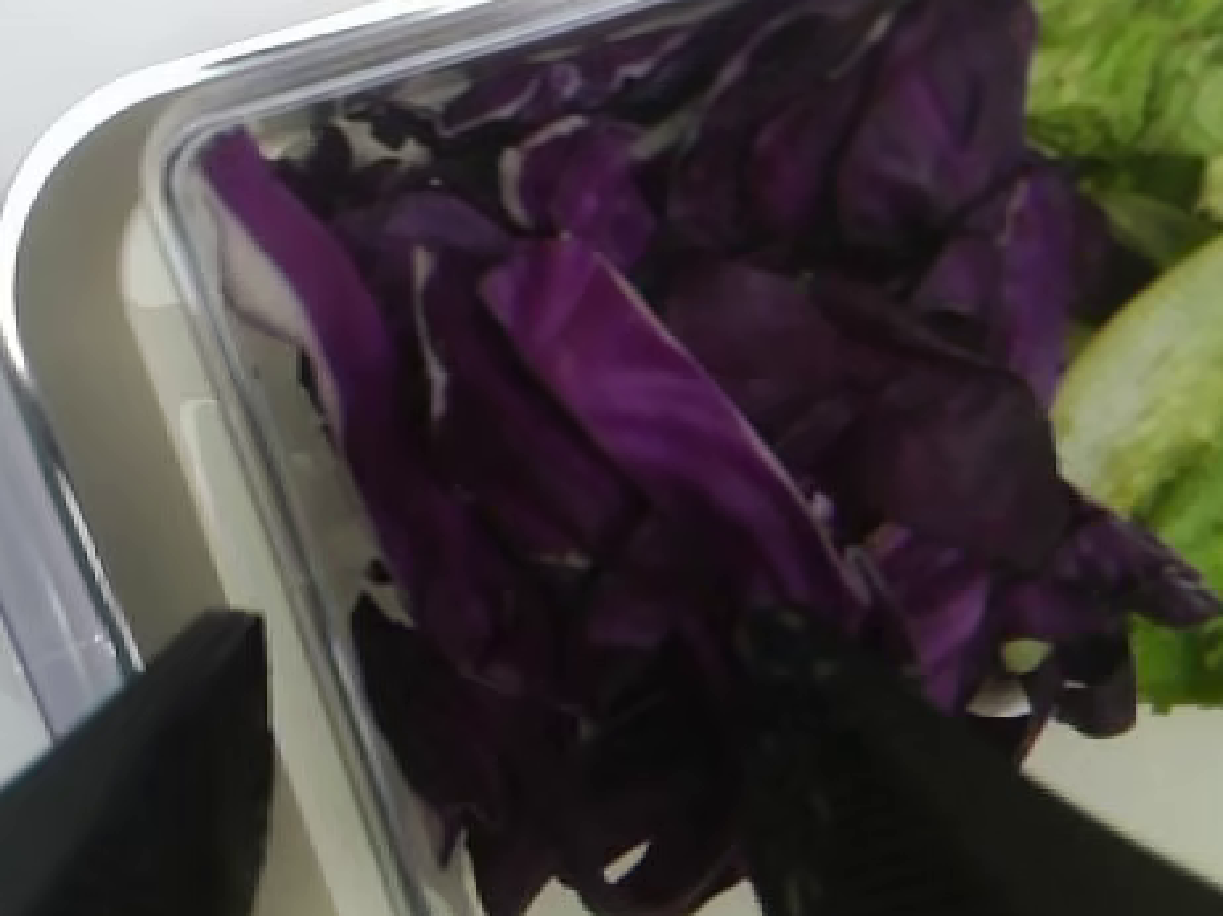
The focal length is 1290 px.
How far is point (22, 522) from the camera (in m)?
0.189
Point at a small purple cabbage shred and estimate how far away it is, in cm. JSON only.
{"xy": [676, 324], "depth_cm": 16.5}
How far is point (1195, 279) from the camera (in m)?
0.171
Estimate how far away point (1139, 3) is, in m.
0.166
